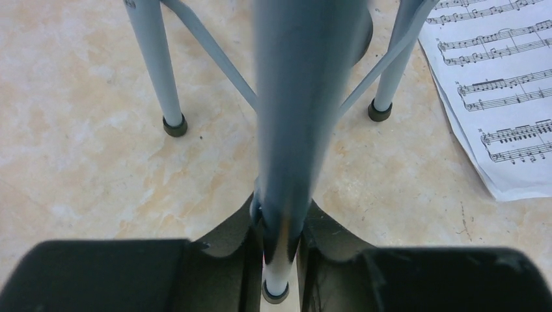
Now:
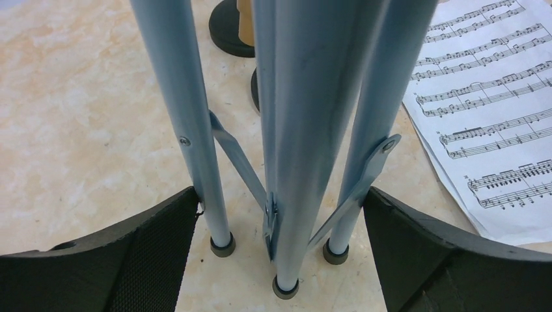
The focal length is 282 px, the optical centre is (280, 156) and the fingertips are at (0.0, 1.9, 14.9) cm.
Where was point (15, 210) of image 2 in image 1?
[22, 145]
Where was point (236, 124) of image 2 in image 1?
[245, 64]
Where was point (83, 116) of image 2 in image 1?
[82, 49]
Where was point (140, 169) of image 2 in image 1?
[146, 109]
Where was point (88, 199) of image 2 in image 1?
[95, 137]
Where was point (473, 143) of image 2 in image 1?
[492, 95]
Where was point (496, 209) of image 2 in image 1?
[506, 164]
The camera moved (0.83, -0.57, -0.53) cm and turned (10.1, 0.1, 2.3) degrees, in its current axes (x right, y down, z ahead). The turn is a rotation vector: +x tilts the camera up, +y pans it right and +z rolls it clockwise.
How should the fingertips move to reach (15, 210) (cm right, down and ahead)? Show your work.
In image 1: (22, 145)
Lens distortion: small
Without the rotation = (22, 145) rotated by (-10.1, -0.1, -2.3) degrees = (19, 206)
Disparity in x = 19 - 15 = 4 px, too small to triangulate
Depth by eye ≈ 24.8 cm
Right of the camera ≈ -23.6 cm
Down from the camera ≈ 4.8 cm
Offset = (right, down, depth) - fingertips = (-23.6, 4.8, 24.8) - (0.0, 1.9, 14.9) = (-23.6, 2.9, 9.9) cm
Between the fingers? no
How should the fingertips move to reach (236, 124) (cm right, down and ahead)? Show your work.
In image 1: (245, 64)
Lens distortion: small
Without the rotation = (245, 64) rotated by (-10.1, -0.1, -2.3) degrees = (243, 118)
Disparity in x = 243 - 236 = 7 px, too small to triangulate
Depth by eye ≈ 29.4 cm
Right of the camera = (x - centre x) × depth / focal length = (236 - 280) × 29.4 / 282 = -4.6 cm
Down from the camera = (y - centre y) × depth / focal length = (124 - 156) × 29.4 / 282 = -3.3 cm
Offset = (right, down, depth) - fingertips = (-4.6, -3.3, 29.4) - (0.0, 1.9, 14.9) = (-4.6, -5.2, 14.5) cm
Between the fingers? no
